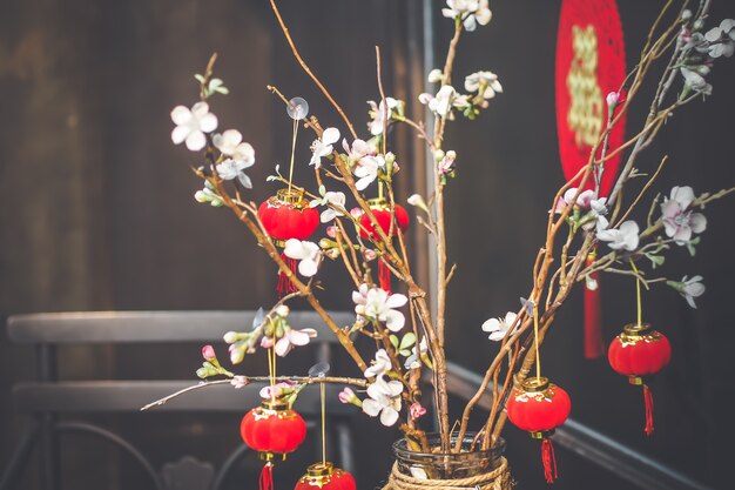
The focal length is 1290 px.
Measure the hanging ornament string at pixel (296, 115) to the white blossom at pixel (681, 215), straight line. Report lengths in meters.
Approximately 0.261 m.
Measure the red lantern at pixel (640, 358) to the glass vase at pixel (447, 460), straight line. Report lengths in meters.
Approximately 0.138 m.
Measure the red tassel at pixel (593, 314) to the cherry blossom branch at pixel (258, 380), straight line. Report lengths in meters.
Approximately 0.445 m.
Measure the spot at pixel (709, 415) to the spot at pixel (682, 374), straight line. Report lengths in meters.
Approximately 0.042 m.
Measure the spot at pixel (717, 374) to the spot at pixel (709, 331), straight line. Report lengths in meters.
Approximately 0.033 m.
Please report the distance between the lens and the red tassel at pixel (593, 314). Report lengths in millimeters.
Looks like 1164 mm.
